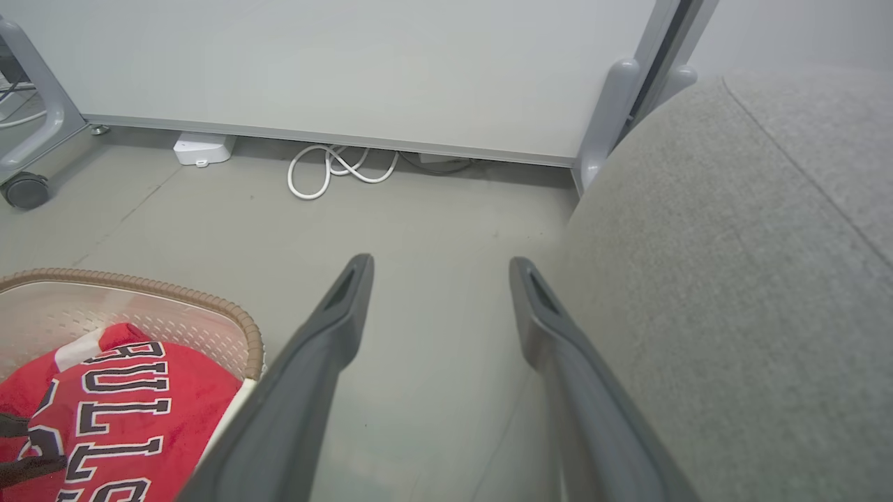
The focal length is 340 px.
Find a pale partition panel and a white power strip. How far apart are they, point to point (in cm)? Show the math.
Pale partition panel: at (349, 63), depth ≈ 50.0 cm
White power strip: at (203, 148), depth ≈ 63.6 cm
Offset in the image plane ≈ 32.7 cm
Depth offset = 63.6 − 50.0 = 13.6 cm
Distance = √(offset in the image plane² + depth offset²) = √(32.7² + 13.6²) = 35.4 cm
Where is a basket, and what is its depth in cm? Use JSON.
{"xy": [230, 314], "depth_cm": 27.7}
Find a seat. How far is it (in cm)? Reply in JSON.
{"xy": [732, 245], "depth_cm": 13.6}
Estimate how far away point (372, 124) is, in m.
0.57
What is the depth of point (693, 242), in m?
0.15
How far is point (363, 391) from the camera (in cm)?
39.2
